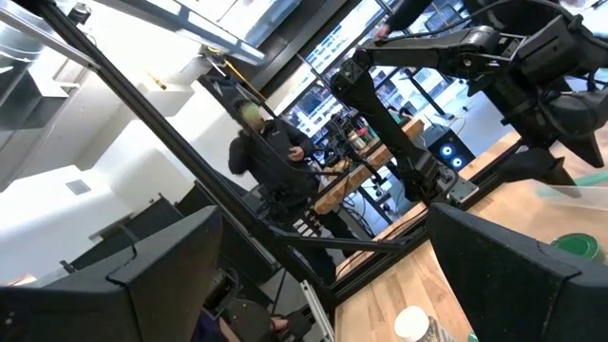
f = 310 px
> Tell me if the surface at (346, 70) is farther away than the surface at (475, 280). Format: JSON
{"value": true}
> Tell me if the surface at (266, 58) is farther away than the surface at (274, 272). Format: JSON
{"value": true}
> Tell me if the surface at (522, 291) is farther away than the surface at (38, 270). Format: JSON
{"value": false}
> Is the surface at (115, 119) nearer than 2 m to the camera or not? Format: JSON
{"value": false}
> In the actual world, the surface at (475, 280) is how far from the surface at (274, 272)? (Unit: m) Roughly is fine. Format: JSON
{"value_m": 3.7}
